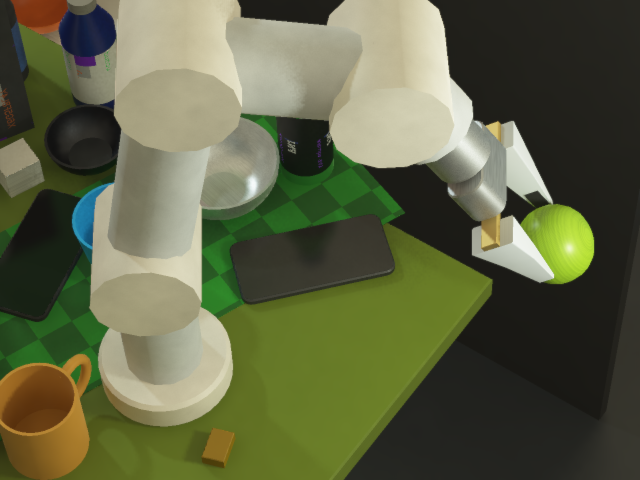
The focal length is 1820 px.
The z-distance from the camera to the spot at column 313, row 337 is 1.79 m.
Comparing the spot at column 145, row 253 and the spot at column 327, row 1, the more distant object is the spot at column 327, row 1.
From the viewpoint of this photo, the mug at pixel column 40, row 410 is 1.75 m away.
Looking through the camera, the block at pixel column 218, row 448 is about 1.71 m away.
The scene depth at the phone at pixel column 39, row 257 is 1.85 m.
The distance between the lens and the spot at column 401, row 222 is 2.49 m.
The depth of the spot at column 108, row 90 is 1.95 m.
In the real scene, the mug at pixel column 40, row 410 and the spot at column 327, row 1 are separated by 0.73 m, point to point.
